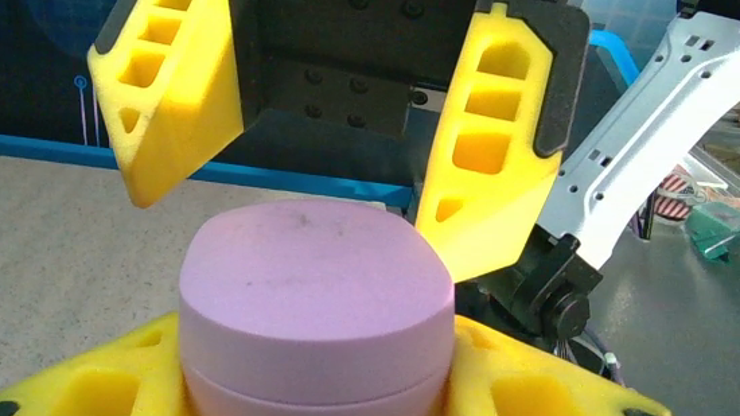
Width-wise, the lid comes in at 34 mm.
